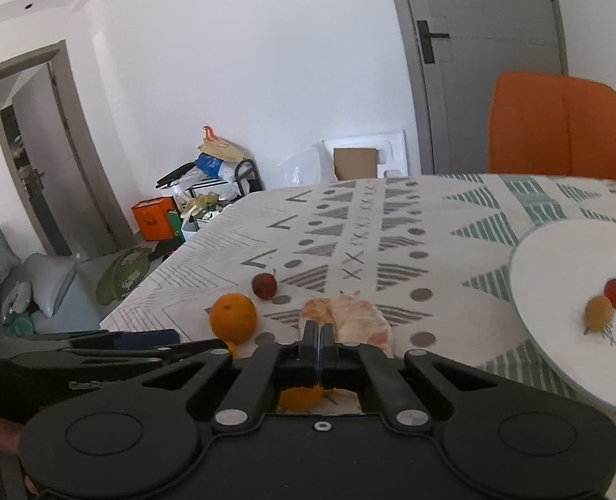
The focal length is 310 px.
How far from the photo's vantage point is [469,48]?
1.121 meters

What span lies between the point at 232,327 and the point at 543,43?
5.857 feet

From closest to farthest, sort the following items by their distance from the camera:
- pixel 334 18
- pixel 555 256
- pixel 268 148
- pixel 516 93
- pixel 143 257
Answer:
pixel 555 256 < pixel 516 93 < pixel 334 18 < pixel 268 148 < pixel 143 257

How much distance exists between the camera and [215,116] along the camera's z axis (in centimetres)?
180.4

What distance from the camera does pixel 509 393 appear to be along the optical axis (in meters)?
0.055

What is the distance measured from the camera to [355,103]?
151.1 cm

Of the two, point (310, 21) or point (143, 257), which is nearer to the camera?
point (310, 21)

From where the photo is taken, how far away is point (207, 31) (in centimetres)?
147.2

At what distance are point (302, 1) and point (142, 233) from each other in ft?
7.397

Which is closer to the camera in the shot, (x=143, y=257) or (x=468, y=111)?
(x=468, y=111)

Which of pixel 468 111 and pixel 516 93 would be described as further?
pixel 468 111

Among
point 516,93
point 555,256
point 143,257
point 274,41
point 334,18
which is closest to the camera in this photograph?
point 555,256

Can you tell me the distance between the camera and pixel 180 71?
167.3cm

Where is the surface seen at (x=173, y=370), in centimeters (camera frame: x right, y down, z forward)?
(-3.8, 3.3, 7.6)

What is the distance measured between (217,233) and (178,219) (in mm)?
1900

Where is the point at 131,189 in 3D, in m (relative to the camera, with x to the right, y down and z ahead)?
(-1.562, -0.535, 2.374)

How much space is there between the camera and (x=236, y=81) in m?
1.628

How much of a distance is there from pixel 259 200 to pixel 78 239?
2.995 metres

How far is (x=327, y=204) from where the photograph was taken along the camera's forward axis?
438 millimetres

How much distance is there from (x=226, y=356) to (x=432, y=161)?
1684 millimetres

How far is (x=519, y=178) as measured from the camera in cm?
37.7

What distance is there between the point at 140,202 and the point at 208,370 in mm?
2787

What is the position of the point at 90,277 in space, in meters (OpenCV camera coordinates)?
(-1.968, 0.233, 2.276)
